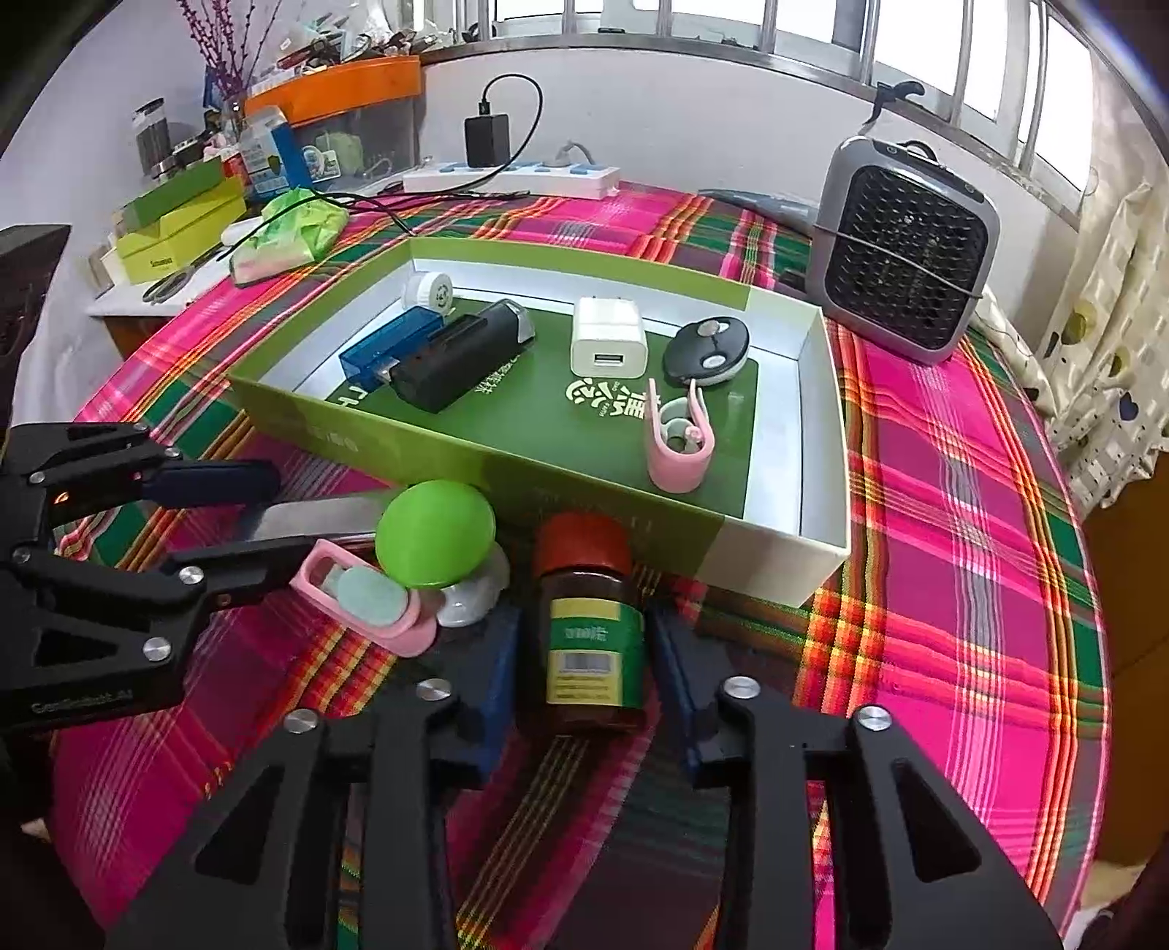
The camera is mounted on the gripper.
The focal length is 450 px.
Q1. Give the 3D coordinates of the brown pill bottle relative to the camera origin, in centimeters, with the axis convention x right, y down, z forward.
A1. (0.2, 3.0, 9.6)

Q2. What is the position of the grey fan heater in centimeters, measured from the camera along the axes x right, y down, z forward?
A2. (18.6, -14.5, 17.9)

